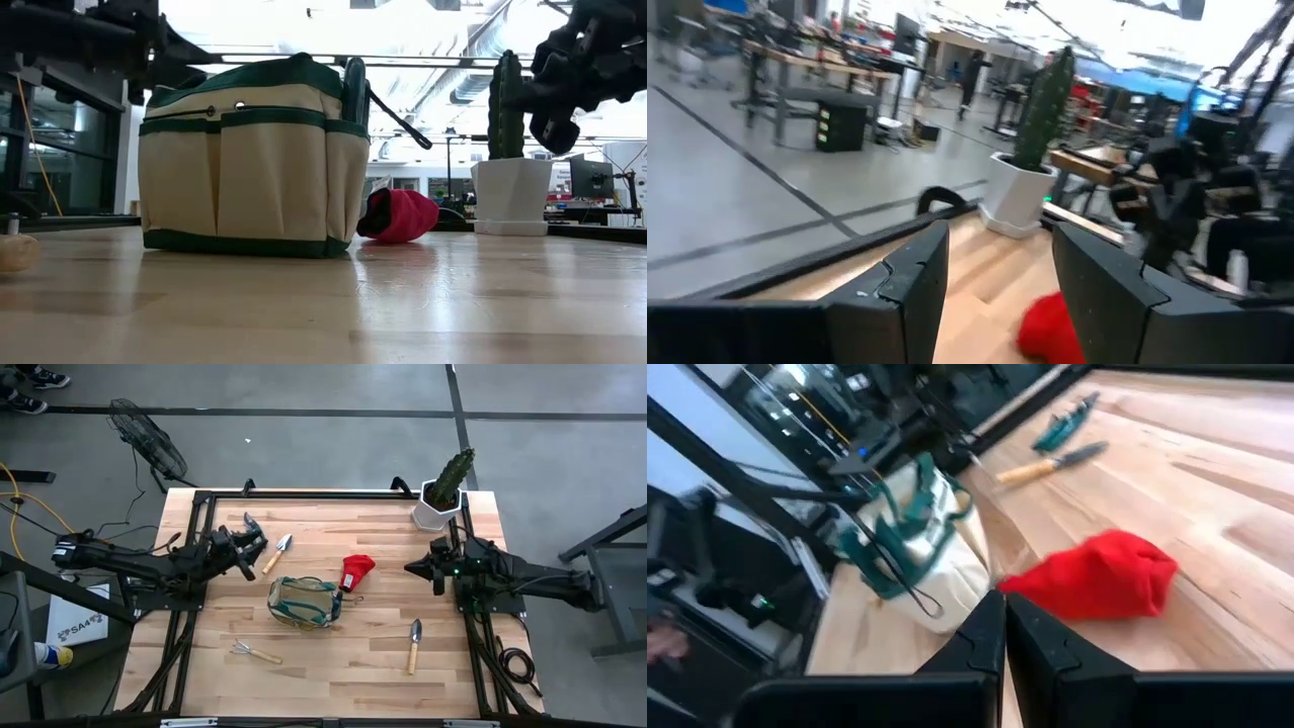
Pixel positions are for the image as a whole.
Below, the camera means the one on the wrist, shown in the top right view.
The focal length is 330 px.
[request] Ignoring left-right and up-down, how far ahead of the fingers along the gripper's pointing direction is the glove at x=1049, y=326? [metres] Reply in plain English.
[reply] Counting only the direction the gripper points, the glove at x=1049, y=326 is ahead of the jaw tips by 0.195 m.
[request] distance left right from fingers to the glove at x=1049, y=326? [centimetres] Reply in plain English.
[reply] In the left-right direction, the glove at x=1049, y=326 is displaced from the claw by 7.5 cm right.
